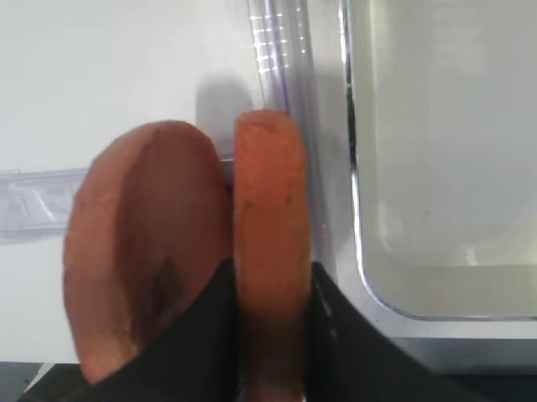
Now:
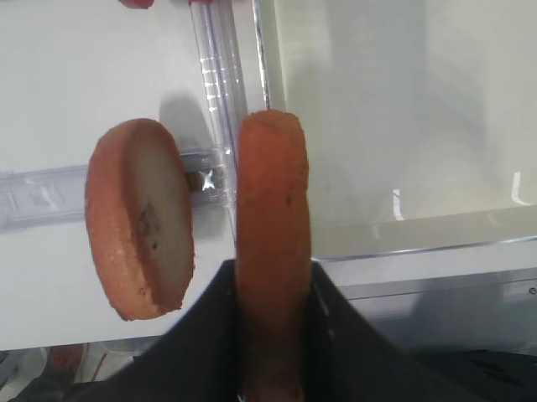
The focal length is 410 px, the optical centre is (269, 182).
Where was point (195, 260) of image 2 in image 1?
hidden
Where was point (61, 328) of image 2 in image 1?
hidden
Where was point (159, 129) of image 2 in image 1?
[191, 135]
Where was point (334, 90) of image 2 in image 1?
[450, 73]
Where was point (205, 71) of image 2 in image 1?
[258, 44]
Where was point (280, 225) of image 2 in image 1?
moved
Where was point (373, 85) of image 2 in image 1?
[514, 64]
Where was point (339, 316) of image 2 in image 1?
on the gripper
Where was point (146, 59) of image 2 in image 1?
[178, 27]
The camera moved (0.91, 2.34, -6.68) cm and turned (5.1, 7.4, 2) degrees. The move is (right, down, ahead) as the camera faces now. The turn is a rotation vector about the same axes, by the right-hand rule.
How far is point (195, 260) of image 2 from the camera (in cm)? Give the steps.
In image 1: hidden, so can't triangulate
Estimated depth ≈ 27.6 cm
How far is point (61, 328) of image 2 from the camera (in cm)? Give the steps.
In image 1: hidden, so can't triangulate
Estimated depth ≈ 29.1 cm
